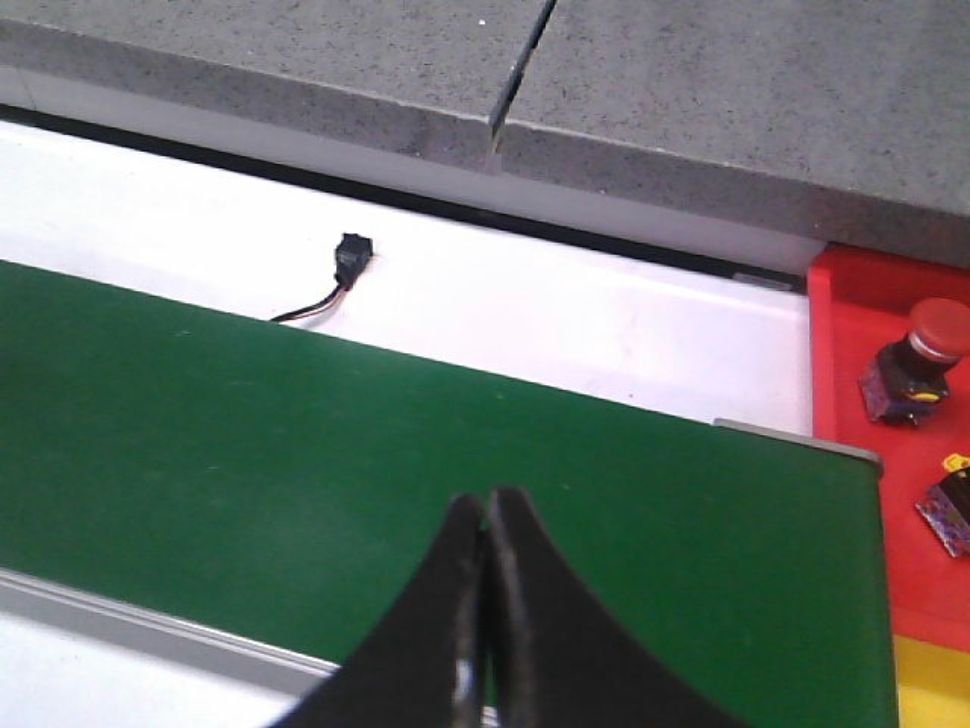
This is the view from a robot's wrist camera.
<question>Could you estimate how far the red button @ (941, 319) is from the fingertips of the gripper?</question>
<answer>0.366 meters</answer>
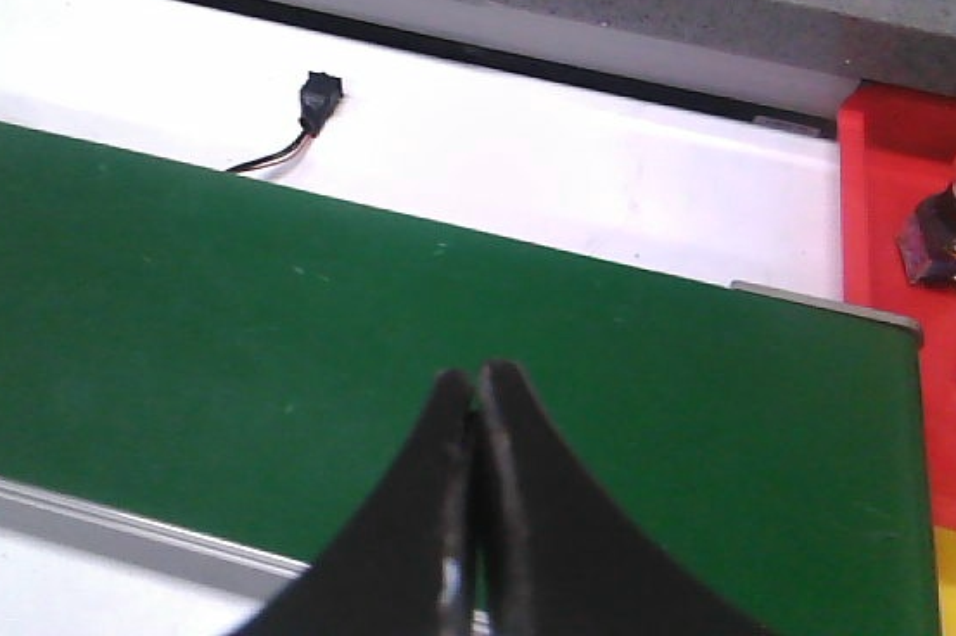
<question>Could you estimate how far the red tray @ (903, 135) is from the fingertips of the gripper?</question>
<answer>0.450 meters</answer>
